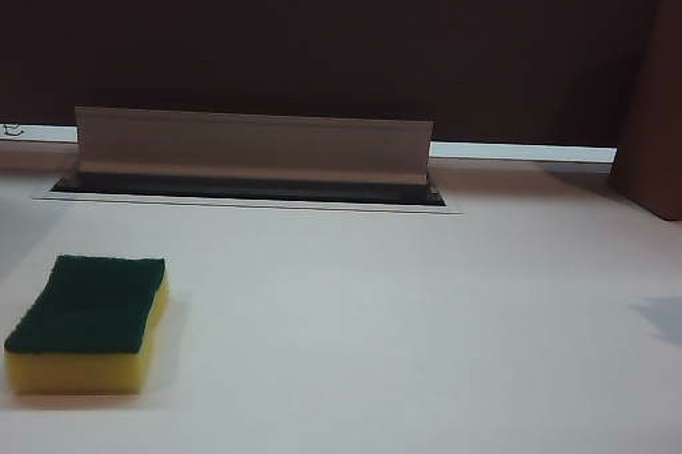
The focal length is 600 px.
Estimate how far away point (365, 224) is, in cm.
54.0
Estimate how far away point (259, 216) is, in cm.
54.3
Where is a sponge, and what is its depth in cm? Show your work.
Position in the image: (80, 342)
Edge pixels: (19, 322), (152, 329)
Size in the image = √((152 − 19)² + (329 − 322)²) = 133 px
Real size ≈ 7.2 cm
Depth = focal length × real size ÷ size in the image = 600 × 7.2 ÷ 133 = 32.5 cm
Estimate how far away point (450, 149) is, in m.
0.709
